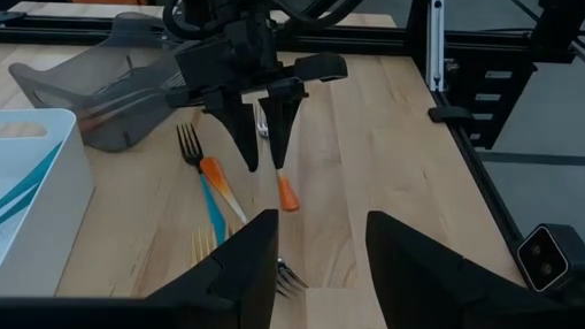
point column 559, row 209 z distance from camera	1.458 metres
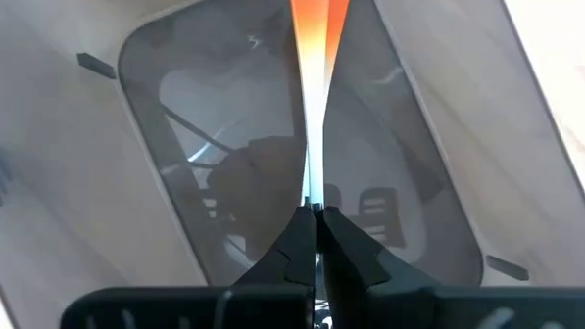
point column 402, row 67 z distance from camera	0.148 metres
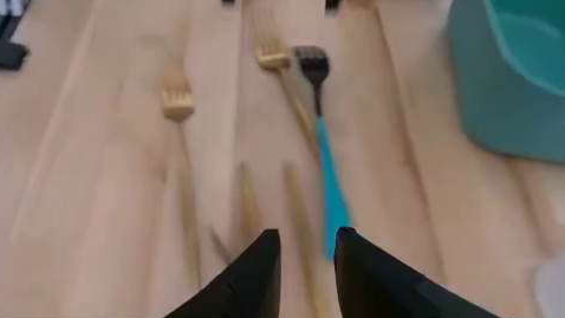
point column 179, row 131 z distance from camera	0.287 metres
